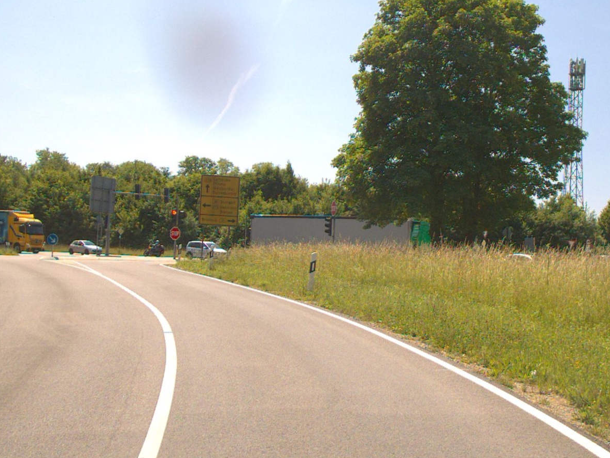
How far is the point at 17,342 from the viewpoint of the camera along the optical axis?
38.5ft

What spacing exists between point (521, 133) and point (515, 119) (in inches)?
31.6

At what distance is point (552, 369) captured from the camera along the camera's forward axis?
353 inches

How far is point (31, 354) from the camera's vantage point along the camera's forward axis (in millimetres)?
10582

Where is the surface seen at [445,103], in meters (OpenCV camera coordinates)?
(6.62, -5.62, 38.92)

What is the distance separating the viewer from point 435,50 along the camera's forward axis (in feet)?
124

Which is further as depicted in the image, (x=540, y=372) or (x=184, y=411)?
(x=540, y=372)

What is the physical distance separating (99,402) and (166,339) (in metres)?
4.09

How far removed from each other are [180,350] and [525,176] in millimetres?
33050

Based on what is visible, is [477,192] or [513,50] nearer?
[477,192]

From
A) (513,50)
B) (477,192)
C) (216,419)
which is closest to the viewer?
(216,419)

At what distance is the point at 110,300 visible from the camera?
18238 millimetres

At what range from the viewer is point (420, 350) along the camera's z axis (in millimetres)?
10683

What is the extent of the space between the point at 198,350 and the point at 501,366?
151 inches

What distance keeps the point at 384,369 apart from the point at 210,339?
10.9 ft

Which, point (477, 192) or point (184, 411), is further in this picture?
point (477, 192)

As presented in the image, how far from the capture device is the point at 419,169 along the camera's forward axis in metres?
37.2

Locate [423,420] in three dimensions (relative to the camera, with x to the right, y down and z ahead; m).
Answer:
(0.97, 1.49, 6.80)

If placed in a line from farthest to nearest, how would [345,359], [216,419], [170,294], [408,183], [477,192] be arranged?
[477,192], [408,183], [170,294], [345,359], [216,419]

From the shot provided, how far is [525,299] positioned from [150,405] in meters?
9.92

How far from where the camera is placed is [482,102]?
127 ft

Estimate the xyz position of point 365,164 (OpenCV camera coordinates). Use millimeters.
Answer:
(2832, -2854, 38865)

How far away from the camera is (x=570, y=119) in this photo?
4106 cm
